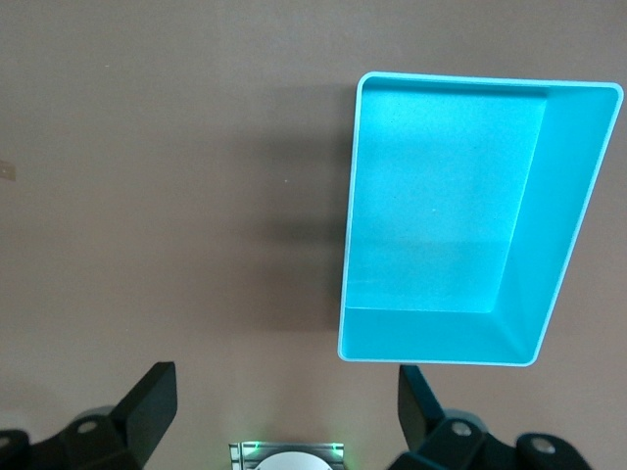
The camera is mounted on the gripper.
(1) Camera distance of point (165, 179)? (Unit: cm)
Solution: about 47.0 cm
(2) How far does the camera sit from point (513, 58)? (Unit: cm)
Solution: about 41.7 cm
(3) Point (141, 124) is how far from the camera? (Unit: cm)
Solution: about 44.5 cm
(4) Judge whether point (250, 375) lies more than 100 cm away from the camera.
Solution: no
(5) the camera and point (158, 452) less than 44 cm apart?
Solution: no
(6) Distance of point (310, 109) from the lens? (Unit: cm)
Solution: about 43.8 cm
